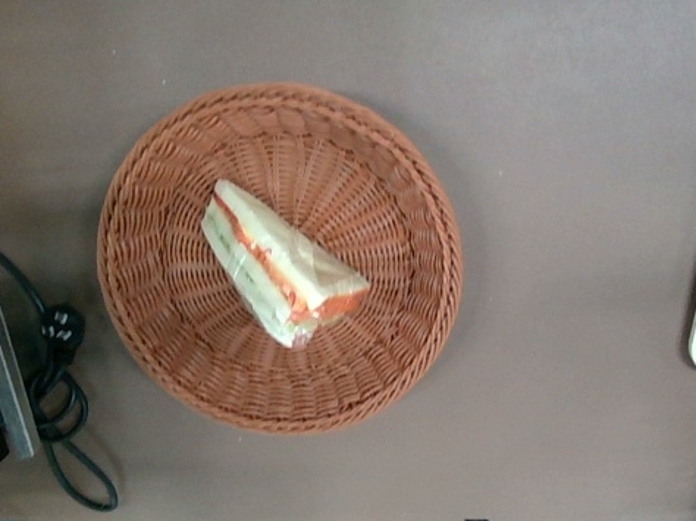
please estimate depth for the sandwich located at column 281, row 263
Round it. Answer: 44 centimeters.
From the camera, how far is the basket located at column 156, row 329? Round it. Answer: 49 centimeters.
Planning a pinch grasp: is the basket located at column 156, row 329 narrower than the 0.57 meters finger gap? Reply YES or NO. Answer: YES.
